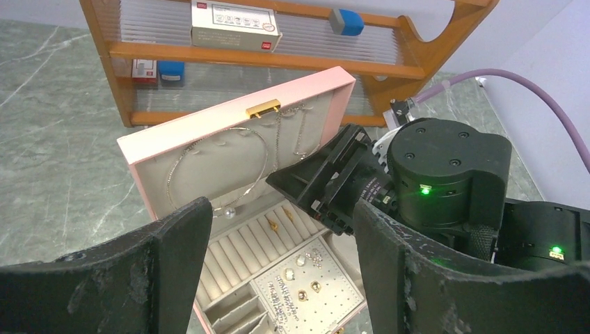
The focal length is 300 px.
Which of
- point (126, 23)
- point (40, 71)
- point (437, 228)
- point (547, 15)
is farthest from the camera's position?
point (547, 15)

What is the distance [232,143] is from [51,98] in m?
0.384

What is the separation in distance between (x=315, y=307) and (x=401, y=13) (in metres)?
0.605

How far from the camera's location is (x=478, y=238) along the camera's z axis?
0.203m

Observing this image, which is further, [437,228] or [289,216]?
[289,216]

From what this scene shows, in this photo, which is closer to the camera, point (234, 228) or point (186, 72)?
point (234, 228)

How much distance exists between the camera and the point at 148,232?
0.315ft

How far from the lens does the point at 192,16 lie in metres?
0.379

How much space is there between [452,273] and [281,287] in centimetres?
32.1

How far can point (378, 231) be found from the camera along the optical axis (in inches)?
4.19

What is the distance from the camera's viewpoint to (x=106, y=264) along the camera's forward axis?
6.7 centimetres

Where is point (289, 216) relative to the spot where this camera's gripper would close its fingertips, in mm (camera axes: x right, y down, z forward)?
(0, 48, 265)

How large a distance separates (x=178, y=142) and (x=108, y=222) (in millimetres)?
269

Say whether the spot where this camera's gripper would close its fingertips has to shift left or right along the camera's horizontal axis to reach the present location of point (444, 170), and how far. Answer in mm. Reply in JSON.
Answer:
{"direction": "right", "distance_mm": 97}

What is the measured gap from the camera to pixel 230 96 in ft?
1.882

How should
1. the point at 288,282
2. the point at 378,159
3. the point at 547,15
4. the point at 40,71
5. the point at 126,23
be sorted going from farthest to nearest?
the point at 547,15, the point at 40,71, the point at 126,23, the point at 288,282, the point at 378,159

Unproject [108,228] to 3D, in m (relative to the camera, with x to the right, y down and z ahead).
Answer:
(-0.255, 0.082, 0.408)

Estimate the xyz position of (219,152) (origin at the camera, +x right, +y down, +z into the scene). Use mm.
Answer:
(-73, -16, 292)

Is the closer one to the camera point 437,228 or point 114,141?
point 437,228

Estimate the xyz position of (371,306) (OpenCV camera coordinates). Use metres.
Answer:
(0.029, 0.052, 0.113)

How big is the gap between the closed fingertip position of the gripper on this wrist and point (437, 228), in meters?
0.126

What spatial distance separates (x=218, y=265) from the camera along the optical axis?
1.174 feet

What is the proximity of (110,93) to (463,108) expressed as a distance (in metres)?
0.787

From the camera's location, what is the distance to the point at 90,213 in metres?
0.410

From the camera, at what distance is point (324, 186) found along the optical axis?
0.981 ft

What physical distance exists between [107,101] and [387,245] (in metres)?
0.547

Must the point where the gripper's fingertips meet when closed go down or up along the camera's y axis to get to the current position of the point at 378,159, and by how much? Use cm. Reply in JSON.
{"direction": "up", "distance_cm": 2.7}
